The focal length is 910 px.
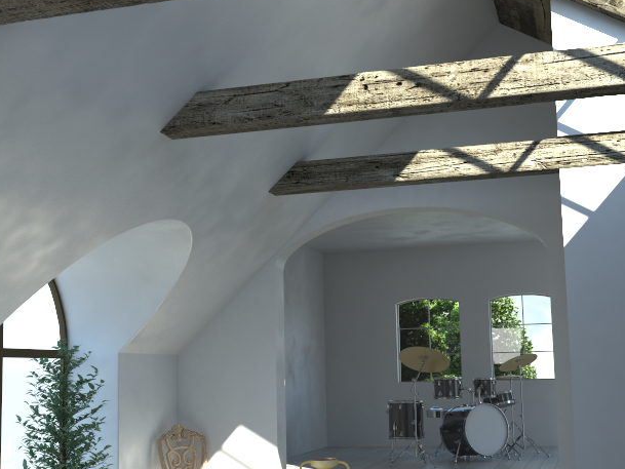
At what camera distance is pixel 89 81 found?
15.9ft

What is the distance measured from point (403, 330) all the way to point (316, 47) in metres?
7.94

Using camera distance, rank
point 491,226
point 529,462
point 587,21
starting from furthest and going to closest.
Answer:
point 491,226
point 529,462
point 587,21

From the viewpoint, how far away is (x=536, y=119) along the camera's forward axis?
8.25m

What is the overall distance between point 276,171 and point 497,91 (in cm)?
266

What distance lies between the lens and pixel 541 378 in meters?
13.0

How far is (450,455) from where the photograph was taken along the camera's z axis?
1169 cm

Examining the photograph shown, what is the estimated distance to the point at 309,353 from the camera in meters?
13.1

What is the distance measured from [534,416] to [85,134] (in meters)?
9.38

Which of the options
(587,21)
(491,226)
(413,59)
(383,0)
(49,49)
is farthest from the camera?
(491,226)

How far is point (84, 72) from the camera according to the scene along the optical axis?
476cm

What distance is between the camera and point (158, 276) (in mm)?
7612

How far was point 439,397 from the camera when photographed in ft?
35.9

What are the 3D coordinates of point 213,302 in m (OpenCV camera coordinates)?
(-0.93, 0.64, 8.58)

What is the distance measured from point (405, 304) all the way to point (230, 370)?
5.40 metres

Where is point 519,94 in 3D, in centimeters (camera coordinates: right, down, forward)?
(115, -78, 507)

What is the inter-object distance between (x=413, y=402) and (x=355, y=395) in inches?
104

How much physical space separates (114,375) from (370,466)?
153 inches

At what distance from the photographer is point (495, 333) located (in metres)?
13.2

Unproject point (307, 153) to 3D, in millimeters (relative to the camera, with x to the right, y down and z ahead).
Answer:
(-41, -669, 7560)

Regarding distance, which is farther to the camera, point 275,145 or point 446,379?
point 446,379

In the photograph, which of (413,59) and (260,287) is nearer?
(413,59)

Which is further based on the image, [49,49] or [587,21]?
[587,21]
